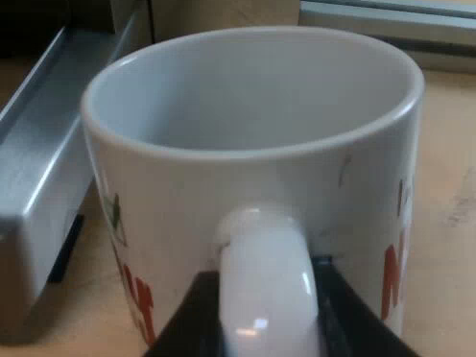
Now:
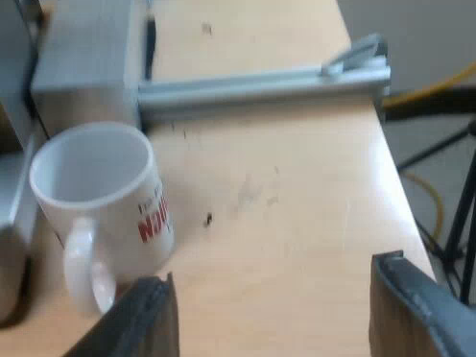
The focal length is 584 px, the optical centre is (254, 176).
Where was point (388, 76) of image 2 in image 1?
out of view
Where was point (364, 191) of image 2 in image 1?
out of view
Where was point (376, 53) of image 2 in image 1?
out of view
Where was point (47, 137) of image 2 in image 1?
[151, 33]
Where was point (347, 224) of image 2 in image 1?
out of view
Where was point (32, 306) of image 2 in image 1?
[65, 309]
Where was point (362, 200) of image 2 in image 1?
out of view
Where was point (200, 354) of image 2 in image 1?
out of view
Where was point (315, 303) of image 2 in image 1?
out of view
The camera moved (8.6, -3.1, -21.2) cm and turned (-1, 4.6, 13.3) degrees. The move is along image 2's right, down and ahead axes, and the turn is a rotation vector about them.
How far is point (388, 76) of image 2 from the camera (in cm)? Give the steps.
Match in image 1: out of view, so can't triangulate
Depth by eye ≈ 56.2 cm
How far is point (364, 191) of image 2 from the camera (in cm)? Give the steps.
Match in image 1: out of view, so can't triangulate
Depth by eye ≈ 49.5 cm
